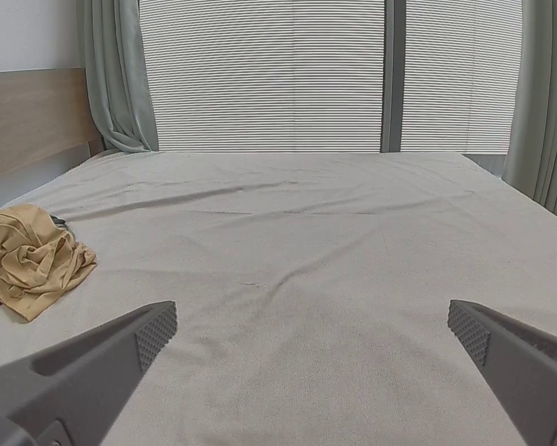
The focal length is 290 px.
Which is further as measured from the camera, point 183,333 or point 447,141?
point 447,141

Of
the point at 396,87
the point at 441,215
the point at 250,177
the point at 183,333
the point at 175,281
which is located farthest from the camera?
the point at 396,87

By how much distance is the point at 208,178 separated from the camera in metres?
1.106

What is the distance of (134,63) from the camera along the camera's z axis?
1.294 m

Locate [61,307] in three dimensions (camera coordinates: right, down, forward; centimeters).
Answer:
(-42.4, 18.2, 51.3)

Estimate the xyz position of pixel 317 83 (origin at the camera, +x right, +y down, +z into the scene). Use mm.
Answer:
(195, -707, 1375)

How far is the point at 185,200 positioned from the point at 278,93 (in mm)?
817

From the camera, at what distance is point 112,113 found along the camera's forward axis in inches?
54.07

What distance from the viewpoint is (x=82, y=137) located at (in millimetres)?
1340

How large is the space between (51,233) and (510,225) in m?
1.156

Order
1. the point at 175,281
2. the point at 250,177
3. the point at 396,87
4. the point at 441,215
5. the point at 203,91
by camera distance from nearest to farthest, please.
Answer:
1. the point at 175,281
2. the point at 441,215
3. the point at 250,177
4. the point at 396,87
5. the point at 203,91

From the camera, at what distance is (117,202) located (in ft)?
3.024

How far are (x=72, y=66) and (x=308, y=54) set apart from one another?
124.2 centimetres

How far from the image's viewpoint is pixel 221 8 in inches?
48.19

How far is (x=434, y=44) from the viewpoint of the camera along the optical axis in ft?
3.684

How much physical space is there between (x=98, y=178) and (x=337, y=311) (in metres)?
1.126

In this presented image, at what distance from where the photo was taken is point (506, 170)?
1271 millimetres

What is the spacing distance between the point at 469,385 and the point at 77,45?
1.943 m

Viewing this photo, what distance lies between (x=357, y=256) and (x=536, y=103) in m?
1.352

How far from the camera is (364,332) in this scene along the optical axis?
0.448 metres

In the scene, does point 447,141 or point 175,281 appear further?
point 447,141

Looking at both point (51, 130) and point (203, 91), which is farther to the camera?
point (203, 91)

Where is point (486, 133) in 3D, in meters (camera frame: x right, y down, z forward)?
(1.113, -0.434, 1.275)
